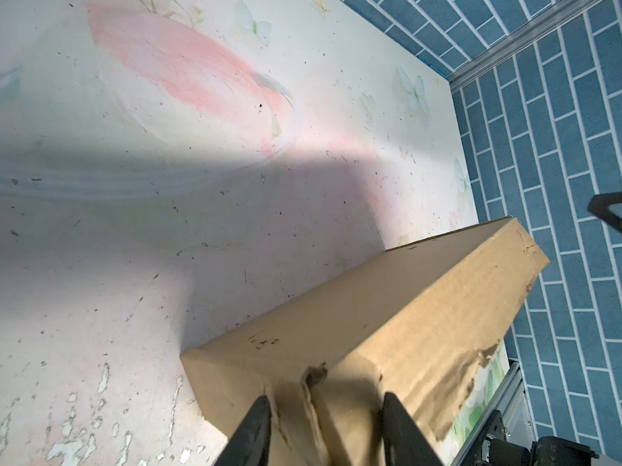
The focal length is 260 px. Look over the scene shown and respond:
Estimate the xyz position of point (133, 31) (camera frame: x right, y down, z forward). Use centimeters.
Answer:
(-14.3, -15.2, 23.4)

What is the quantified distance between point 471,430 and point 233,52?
25.91 inches

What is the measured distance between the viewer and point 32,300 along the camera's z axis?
161mm

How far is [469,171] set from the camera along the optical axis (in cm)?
74.4

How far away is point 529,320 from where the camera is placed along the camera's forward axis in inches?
25.15

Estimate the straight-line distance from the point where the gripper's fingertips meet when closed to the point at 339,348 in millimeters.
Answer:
20

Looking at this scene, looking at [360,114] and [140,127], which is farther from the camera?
[360,114]

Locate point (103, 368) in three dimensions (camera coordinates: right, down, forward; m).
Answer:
(-0.136, 0.084, 0.171)

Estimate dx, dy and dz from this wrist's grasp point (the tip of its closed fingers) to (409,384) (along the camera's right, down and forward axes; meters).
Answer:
(0.035, -0.002, 0.007)

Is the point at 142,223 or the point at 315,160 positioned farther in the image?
the point at 315,160

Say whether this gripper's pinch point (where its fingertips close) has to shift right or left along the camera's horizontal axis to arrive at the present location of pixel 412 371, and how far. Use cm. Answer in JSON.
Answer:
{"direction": "right", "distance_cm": 3.7}

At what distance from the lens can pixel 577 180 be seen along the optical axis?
57.2 cm

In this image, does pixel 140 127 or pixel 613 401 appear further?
pixel 613 401

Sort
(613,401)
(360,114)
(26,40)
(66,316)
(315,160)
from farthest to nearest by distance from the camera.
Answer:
(613,401) → (360,114) → (315,160) → (26,40) → (66,316)

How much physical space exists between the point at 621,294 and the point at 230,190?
0.801 meters

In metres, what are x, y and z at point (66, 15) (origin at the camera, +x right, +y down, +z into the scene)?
(-0.173, -0.144, 0.208)

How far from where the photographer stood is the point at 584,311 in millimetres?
560

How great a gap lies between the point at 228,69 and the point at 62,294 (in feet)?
0.763

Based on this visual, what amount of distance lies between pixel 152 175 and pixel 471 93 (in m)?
0.834

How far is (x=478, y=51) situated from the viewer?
2.219ft

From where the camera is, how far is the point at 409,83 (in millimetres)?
548

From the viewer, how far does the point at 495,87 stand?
0.691m

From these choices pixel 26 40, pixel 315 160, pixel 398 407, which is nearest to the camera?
pixel 398 407

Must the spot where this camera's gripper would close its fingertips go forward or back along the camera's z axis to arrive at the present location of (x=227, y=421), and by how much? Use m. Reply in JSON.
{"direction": "forward", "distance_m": 0.059}

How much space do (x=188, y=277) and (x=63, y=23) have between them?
0.618 ft

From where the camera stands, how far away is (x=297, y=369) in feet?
0.279

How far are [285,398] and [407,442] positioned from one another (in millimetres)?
40
